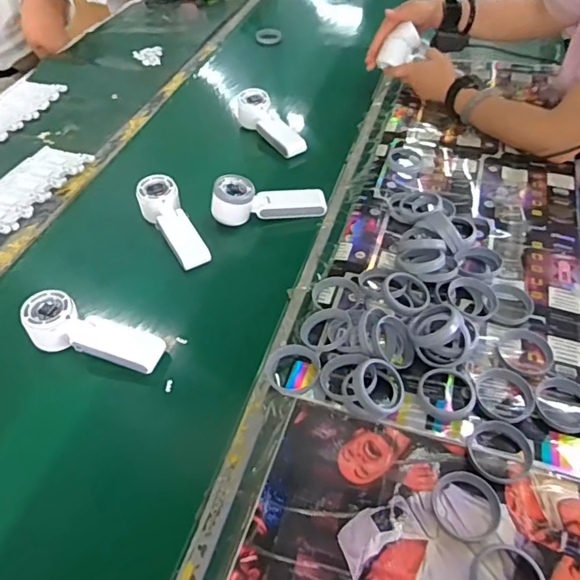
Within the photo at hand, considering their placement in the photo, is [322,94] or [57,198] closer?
[57,198]

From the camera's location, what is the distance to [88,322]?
60.0 centimetres

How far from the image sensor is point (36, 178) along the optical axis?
81.8 centimetres

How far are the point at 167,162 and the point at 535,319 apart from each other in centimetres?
62.2

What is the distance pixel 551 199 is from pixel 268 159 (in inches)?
17.70

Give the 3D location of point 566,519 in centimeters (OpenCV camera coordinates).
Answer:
(24.7, 20.5, 45.5)

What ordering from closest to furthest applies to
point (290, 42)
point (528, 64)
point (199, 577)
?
point (199, 577) → point (528, 64) → point (290, 42)

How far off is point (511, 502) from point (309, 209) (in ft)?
1.506

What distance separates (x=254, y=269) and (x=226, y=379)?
17.9 cm

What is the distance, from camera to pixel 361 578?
1.399 feet

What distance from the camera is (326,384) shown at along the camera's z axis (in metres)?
0.538

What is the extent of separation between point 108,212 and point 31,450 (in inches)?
14.97

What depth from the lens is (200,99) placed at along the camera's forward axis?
101.2cm

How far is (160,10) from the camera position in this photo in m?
1.323

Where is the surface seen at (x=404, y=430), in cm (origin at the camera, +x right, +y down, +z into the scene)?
(11.6, 14.2, 51.5)

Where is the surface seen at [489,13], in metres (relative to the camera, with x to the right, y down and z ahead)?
(0.395, -0.546, 1.005)

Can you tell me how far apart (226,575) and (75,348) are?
309 mm

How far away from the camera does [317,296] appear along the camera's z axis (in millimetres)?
631

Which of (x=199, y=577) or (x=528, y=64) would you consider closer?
(x=199, y=577)

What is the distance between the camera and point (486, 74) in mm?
1025

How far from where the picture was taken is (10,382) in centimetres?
58.6

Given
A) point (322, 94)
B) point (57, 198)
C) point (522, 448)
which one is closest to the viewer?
point (522, 448)
